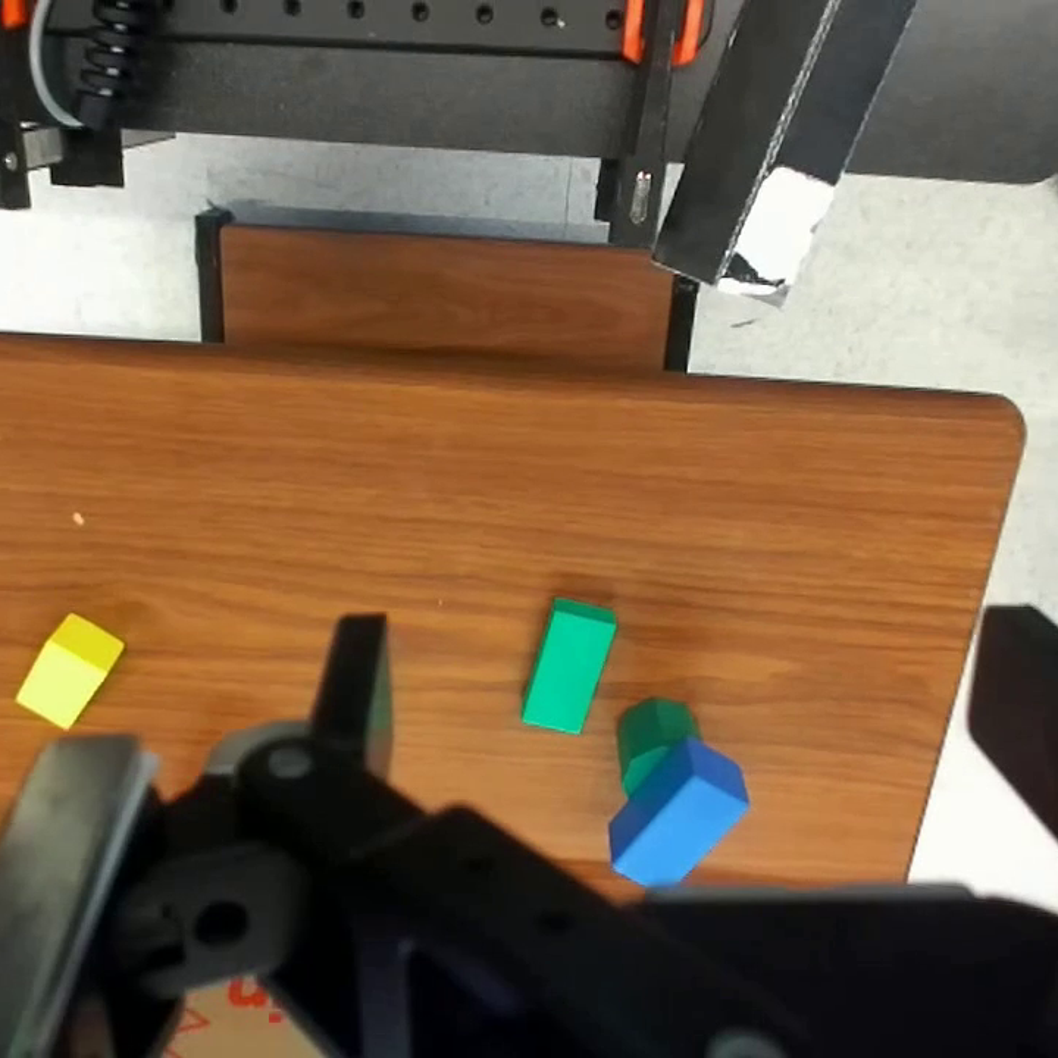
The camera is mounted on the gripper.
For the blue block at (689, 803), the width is 4.0 centimetres.
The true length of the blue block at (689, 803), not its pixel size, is 6.9 centimetres.
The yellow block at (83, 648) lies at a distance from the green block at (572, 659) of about 22.4 centimetres.
